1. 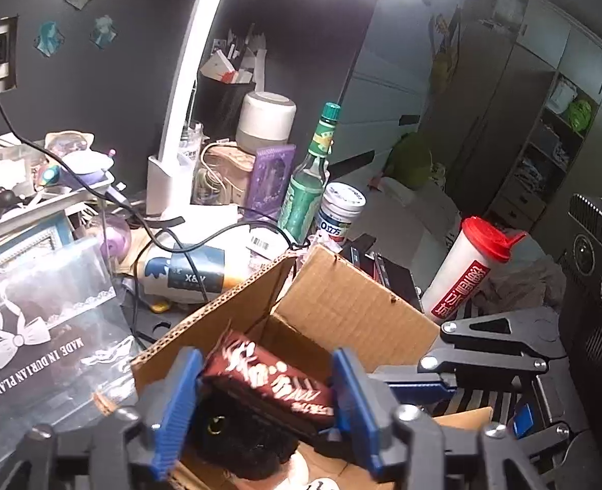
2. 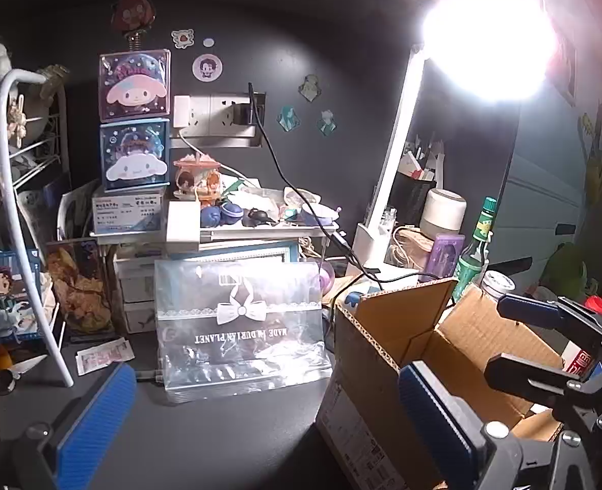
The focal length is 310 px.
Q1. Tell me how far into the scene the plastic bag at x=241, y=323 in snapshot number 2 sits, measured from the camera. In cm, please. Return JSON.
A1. {"value_cm": 38.8}

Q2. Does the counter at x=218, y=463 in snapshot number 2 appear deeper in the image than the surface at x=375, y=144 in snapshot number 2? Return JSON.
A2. {"value": false}

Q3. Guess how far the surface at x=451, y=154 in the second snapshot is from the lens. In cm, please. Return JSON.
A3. {"value_cm": 65.6}

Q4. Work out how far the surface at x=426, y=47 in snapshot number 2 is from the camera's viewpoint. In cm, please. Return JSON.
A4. {"value_cm": 36.3}

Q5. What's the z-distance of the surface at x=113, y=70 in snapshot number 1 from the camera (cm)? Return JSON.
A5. {"value_cm": 34.7}

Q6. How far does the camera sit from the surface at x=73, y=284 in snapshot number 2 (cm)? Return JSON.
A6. {"value_cm": 33.8}

